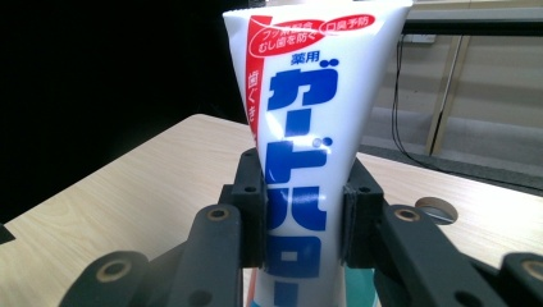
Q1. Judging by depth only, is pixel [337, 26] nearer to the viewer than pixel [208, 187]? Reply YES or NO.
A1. YES

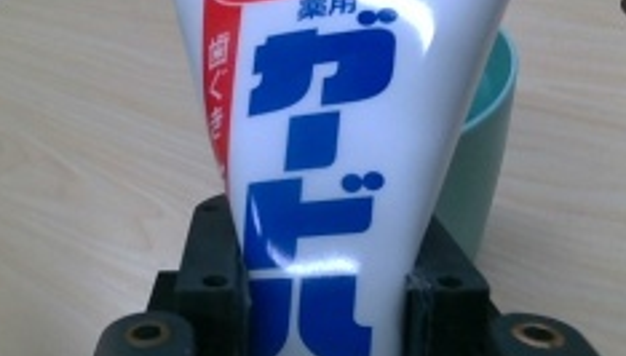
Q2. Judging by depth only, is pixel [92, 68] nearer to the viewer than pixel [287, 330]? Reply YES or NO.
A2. NO

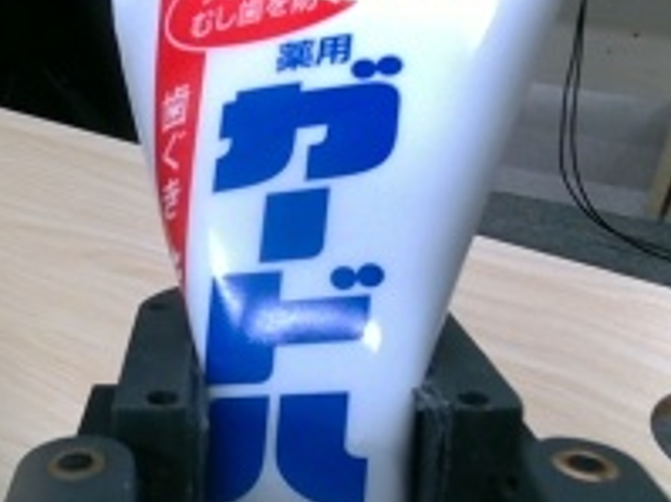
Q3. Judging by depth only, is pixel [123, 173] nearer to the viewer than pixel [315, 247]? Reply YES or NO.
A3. NO

